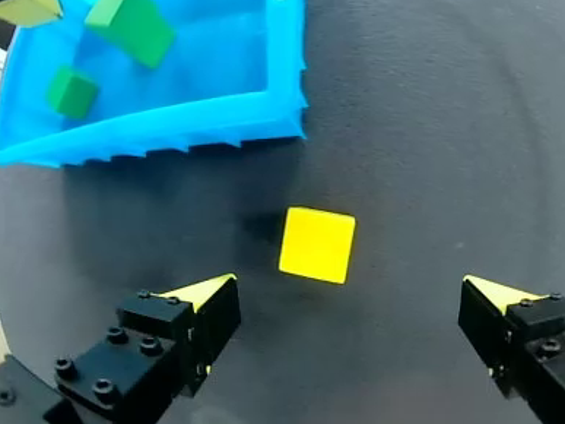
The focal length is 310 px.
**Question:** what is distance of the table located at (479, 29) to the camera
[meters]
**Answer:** 0.140 meters.

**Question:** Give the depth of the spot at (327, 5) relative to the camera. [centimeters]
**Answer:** 16.1 centimeters.

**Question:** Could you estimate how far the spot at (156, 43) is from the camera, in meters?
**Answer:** 0.166 meters.

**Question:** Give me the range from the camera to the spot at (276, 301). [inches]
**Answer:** 6.8 inches.

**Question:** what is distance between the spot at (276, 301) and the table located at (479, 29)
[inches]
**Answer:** 8.3 inches.

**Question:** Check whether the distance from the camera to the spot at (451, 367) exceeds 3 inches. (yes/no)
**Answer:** Yes.

